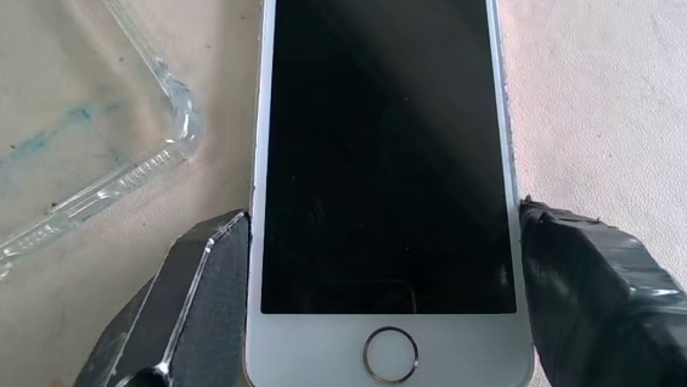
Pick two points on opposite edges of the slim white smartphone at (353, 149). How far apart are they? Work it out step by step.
Physical size ≈ 5.6 cm
Edge pixels: (255, 149), (511, 149)
Size in the image = 511 - 255 = 256 px
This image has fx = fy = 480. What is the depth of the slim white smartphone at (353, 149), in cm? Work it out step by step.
Depth = focal length × physical size / size in the image = 480 × 5.6 / 256 = 10.5 cm
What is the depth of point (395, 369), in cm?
9.0
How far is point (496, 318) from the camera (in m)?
0.092
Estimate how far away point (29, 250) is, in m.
0.104
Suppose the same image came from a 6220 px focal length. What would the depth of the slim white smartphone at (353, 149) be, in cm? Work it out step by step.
Depth = focal length × physical size / size in the image = 6220 × 5.6 / 256 = 136.1 cm
